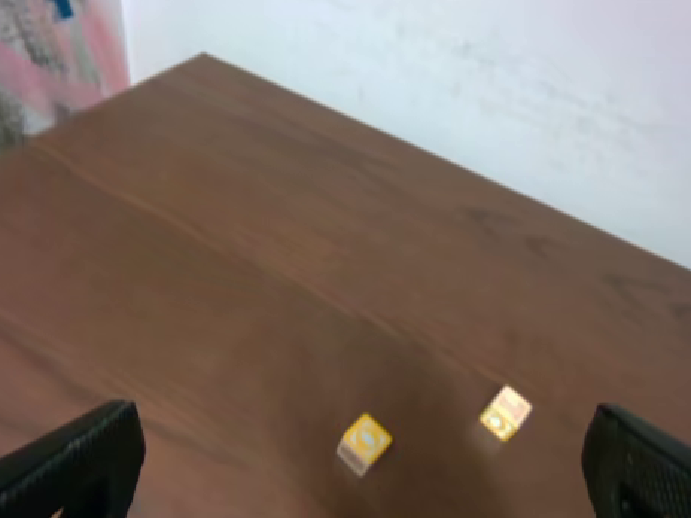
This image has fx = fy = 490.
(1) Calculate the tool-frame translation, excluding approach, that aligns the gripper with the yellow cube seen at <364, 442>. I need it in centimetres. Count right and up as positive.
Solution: (0.4, -22.2)
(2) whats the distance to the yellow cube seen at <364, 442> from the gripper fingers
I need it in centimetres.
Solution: 30.1
